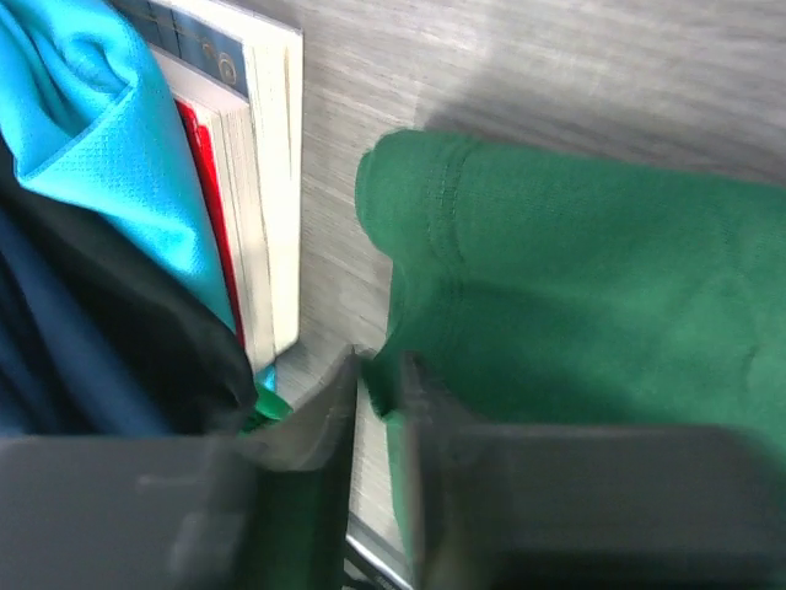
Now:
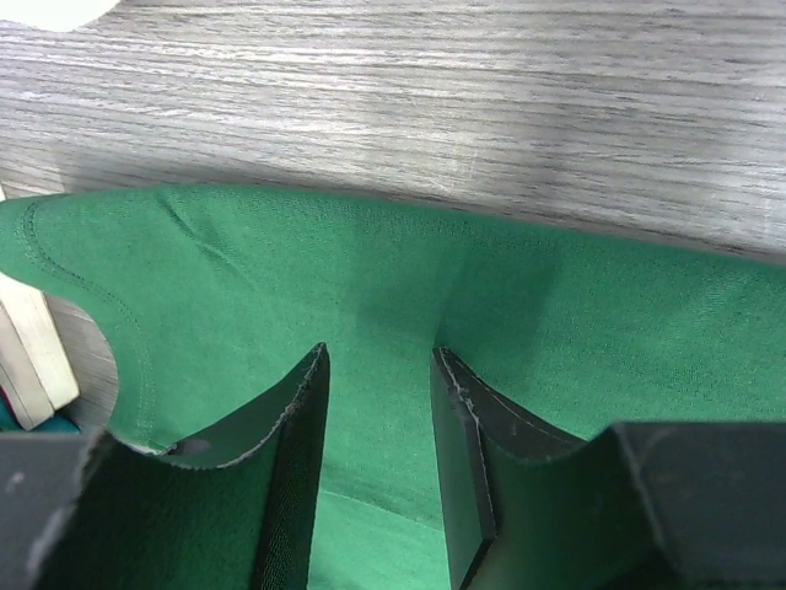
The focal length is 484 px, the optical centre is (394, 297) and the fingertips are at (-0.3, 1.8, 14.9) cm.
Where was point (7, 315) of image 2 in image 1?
[268, 237]
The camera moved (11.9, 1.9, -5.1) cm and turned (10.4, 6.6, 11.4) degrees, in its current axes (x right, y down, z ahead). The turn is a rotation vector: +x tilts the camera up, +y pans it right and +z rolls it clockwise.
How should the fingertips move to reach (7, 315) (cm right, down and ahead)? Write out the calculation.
Same point in image 1: (268, 237)
Lens distortion: small
With the camera's turn undone = (268, 237) rotated by (-10.4, -6.6, -11.4) degrees = (206, 357)
Disparity in x = 206 - 7 = 199 px
Pixels from centre = 206 - 394 = -188 px
Depth = (focal length * move right - pixels from centre * move ahead) / disparity = (484 * 11.9 - (-188) * (-5.1)) / 199 = (5759.6 - 958.8) / 199 = 4800.8 / 199 = 24.1 cm
Right of the camera ~ -19.5 cm
Down from the camera ~ 0.9 cm
From the fingertips = (right, down, depth) - fingertips = (-19.5, 0.9, 24.1) - (-0.3, 1.8, 14.9) = (-19.2, -0.9, 9.2) cm
If I closed now, would that point be between the fingertips? no
